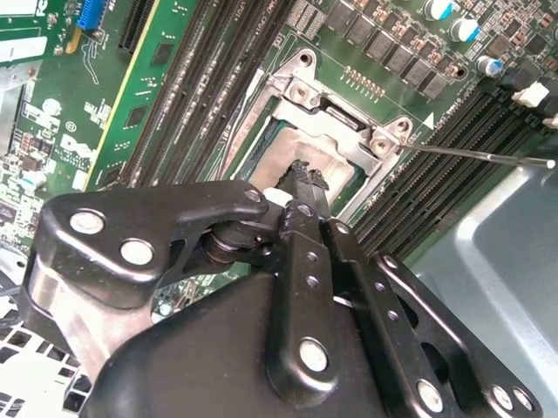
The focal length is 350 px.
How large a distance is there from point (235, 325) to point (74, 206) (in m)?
0.040

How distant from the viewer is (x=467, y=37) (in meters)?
0.137

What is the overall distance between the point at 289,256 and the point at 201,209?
27 millimetres

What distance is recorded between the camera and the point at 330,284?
85mm

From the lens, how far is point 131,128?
0.501 ft

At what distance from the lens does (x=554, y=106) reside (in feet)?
0.464

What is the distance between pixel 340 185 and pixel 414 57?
66 millimetres

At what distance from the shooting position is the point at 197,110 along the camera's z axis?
0.535 ft

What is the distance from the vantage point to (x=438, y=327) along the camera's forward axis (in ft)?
0.322

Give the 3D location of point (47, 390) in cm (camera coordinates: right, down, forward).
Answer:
(-15.1, 12.0, 22.4)

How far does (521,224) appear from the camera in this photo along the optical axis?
16.3 centimetres

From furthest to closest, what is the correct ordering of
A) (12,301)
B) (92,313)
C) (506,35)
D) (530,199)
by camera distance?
1. (12,301)
2. (530,199)
3. (506,35)
4. (92,313)

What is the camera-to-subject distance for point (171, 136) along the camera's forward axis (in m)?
0.170

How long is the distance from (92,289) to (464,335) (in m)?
0.095

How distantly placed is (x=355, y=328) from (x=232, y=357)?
35 millimetres

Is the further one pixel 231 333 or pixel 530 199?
pixel 530 199

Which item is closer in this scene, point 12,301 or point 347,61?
point 347,61

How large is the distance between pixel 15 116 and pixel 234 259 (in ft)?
0.476

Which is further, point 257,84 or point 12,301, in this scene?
point 12,301

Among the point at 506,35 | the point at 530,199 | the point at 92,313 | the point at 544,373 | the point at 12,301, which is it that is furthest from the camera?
the point at 12,301

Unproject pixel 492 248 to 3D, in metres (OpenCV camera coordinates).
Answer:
(0.107, 0.021, 0.170)

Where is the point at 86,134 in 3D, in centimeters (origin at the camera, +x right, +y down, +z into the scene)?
(-9.6, -3.7, 17.3)

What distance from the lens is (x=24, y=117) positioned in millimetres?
170
